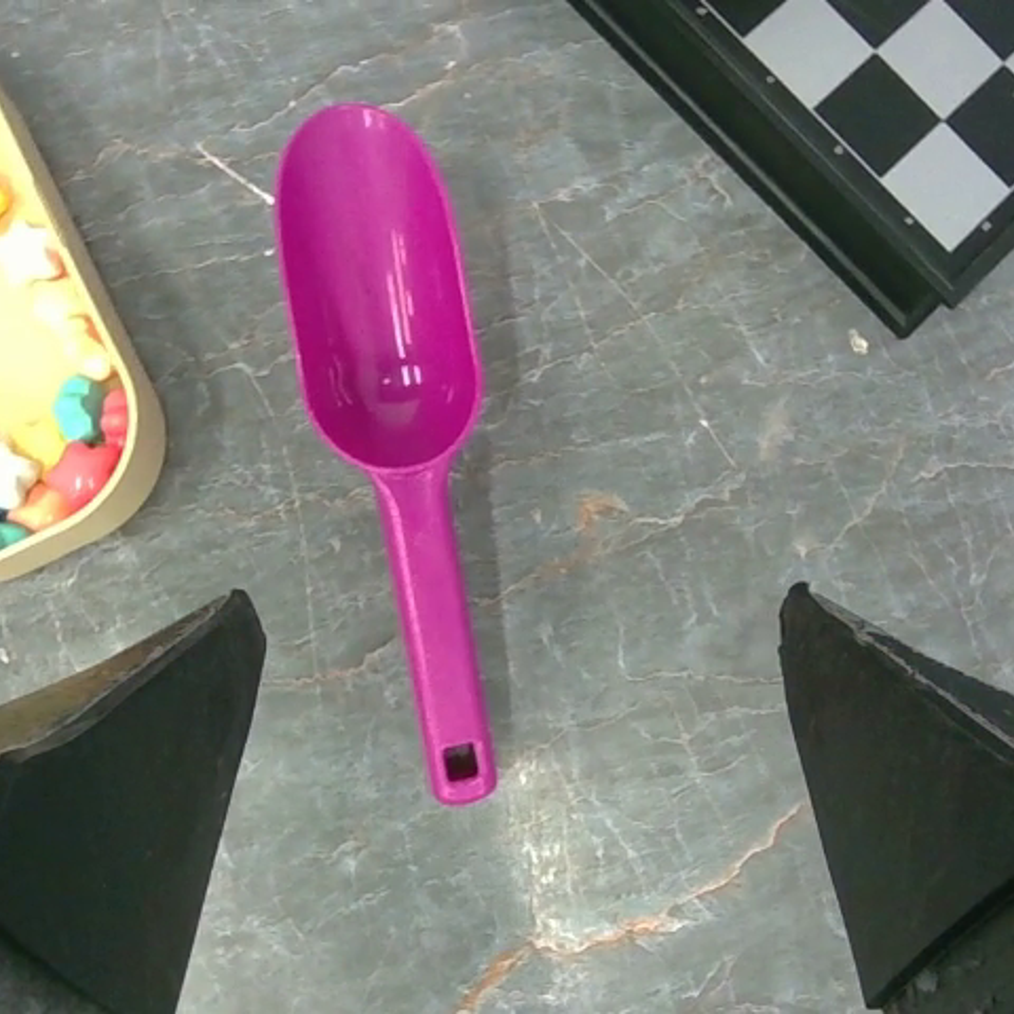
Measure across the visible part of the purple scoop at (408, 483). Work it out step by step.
Real size ≈ 22.8 cm
Edge pixels: (343, 106), (465, 804)
Size in pixels = √((465 − 343)² + (804 − 106)²) = 709 px
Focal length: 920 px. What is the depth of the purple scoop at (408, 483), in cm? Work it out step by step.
Depth = focal length × real size ÷ size in pixels = 920 × 22.8 ÷ 709 = 29.6 cm
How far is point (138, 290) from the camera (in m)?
0.331
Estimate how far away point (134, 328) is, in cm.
32.9
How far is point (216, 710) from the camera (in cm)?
12.9
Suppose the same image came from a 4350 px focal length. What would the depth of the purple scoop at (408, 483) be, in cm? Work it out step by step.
Depth = focal length × real size ÷ size in pixels = 4350 × 22.8 ÷ 709 = 139.9 cm
